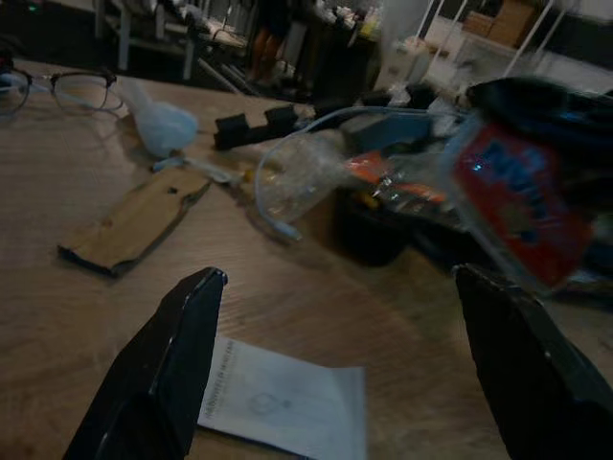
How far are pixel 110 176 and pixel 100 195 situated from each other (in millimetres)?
31

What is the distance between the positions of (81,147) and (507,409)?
0.374 m

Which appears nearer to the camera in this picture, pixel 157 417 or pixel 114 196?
pixel 157 417

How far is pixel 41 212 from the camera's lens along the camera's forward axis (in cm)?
25.5

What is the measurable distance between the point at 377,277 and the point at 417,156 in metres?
0.137

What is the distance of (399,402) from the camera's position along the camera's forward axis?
0.708 ft

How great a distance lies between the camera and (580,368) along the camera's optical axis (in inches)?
2.69

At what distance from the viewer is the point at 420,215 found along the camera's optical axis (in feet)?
1.070

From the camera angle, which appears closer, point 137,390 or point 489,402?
point 137,390

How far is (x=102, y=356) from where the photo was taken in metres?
0.184

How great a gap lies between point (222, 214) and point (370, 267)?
0.129m

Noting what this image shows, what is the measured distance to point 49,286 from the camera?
208 mm

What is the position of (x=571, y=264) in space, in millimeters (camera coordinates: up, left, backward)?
(-20, -141, -212)

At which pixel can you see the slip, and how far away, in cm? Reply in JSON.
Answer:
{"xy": [287, 402], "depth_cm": 19.5}

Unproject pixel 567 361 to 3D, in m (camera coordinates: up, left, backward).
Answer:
(-0.024, -0.046, -0.069)

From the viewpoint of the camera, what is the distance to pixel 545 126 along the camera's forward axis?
19.7 centimetres

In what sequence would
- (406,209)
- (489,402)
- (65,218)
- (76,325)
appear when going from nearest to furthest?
(489,402)
(76,325)
(65,218)
(406,209)

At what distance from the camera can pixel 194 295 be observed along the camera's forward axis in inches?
3.46
